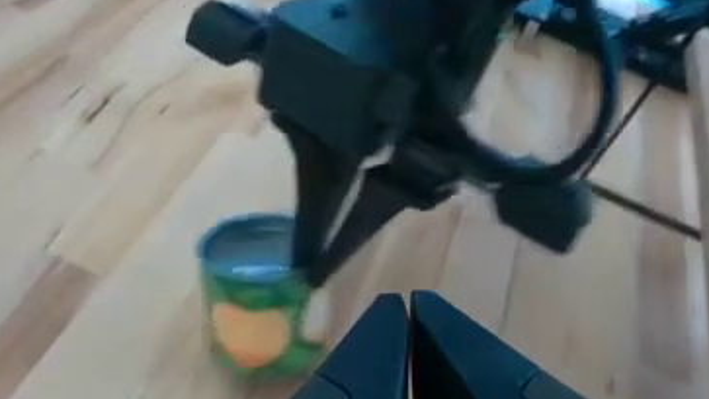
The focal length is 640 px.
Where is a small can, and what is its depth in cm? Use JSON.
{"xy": [266, 313], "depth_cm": 29.9}
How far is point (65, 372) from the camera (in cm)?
31.1
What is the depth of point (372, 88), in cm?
19.0
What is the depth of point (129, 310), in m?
0.342
